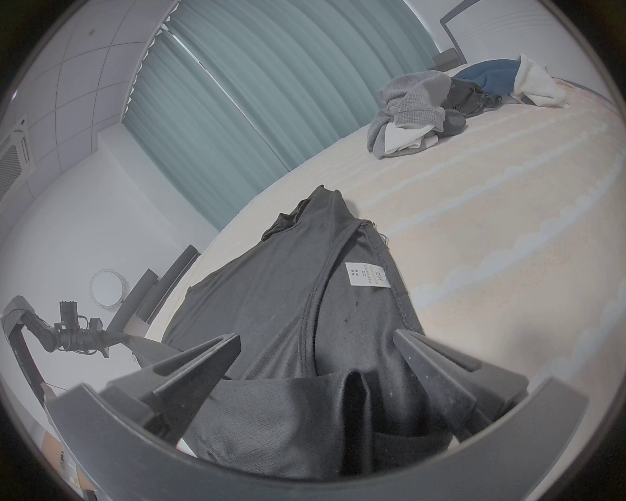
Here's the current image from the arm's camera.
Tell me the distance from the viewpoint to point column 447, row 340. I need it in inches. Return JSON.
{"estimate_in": 2.8}
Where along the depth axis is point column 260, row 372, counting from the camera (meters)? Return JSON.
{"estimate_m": 0.123}
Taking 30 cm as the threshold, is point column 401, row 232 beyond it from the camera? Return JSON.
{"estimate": false}
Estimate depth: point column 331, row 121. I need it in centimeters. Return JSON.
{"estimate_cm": 121.7}
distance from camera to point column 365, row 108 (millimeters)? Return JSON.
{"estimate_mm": 1091}
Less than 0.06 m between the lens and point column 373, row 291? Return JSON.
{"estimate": false}
